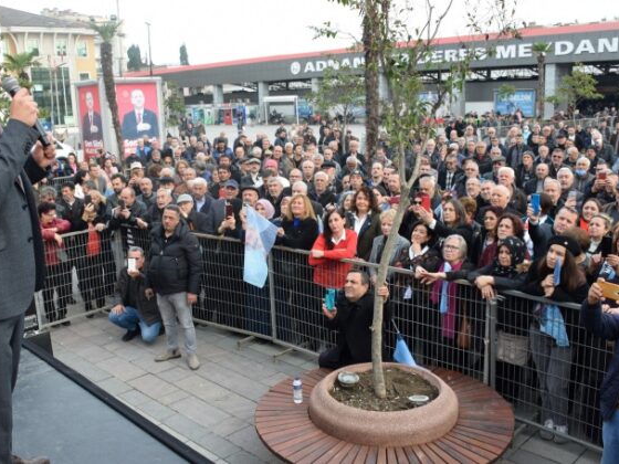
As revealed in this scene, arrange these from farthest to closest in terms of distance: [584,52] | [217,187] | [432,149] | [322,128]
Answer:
[584,52] > [322,128] > [432,149] > [217,187]

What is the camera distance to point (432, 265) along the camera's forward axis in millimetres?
6048

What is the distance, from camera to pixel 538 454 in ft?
17.1

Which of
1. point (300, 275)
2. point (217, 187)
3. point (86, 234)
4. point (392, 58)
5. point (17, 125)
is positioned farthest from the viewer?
point (217, 187)

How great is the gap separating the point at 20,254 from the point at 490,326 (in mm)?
4066

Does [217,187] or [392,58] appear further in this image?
[217,187]

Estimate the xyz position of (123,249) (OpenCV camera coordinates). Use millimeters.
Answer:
(-2580, 237, 8870)

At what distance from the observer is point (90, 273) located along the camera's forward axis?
8.58 m

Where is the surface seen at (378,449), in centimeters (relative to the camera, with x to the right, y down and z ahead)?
(44, 139, 415)

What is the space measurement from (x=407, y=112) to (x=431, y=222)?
2.63m

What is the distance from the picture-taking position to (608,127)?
87.6ft

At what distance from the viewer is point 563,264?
507 centimetres

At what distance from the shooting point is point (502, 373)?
569 centimetres

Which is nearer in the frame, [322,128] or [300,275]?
[300,275]

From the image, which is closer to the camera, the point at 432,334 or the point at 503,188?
the point at 432,334

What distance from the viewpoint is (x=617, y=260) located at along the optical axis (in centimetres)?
529

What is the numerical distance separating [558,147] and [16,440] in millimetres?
12985

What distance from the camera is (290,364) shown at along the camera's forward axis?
23.4 feet

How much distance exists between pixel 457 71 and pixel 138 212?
575cm

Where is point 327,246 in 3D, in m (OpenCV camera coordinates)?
(0.19, 0.16, 6.74)

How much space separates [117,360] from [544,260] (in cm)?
477

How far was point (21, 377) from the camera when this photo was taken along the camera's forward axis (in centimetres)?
419

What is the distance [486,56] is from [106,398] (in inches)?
127
